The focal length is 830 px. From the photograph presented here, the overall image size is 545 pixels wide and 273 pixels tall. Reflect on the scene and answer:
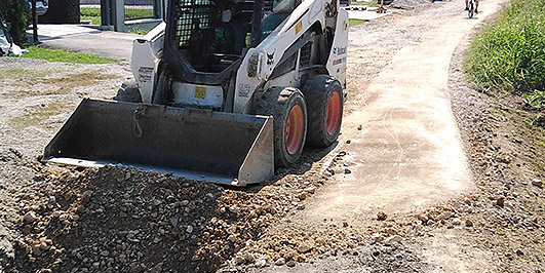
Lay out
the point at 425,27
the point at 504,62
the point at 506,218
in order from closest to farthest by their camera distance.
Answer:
the point at 506,218 → the point at 504,62 → the point at 425,27

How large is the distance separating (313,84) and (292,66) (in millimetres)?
345

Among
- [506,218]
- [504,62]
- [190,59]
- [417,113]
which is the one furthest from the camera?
[504,62]

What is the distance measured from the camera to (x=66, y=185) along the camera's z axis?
26.6ft

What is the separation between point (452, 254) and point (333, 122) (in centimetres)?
375

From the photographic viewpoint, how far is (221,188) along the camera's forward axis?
765 centimetres

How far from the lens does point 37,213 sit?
25.3ft

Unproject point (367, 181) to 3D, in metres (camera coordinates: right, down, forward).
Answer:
(0.99, 0.46, 8.46)

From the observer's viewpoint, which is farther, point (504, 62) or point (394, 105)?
point (504, 62)

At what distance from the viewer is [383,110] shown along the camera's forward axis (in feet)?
39.3

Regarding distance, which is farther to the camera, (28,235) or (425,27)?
(425,27)

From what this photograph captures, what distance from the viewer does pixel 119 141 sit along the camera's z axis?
858cm

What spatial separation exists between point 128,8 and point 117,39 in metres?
13.7

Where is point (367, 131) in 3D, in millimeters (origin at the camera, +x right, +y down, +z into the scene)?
(1242, -59, 10671)

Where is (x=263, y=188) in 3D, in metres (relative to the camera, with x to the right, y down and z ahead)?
(-0.08, 0.50, 7.96)

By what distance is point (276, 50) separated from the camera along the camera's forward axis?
860 centimetres

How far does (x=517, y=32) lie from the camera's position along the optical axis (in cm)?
1671

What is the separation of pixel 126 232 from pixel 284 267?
64.9 inches

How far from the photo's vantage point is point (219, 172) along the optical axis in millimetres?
8083

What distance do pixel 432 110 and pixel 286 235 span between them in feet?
18.5

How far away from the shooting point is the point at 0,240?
23.9ft

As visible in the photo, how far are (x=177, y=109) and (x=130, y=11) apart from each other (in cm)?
2453

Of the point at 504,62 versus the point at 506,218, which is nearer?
the point at 506,218
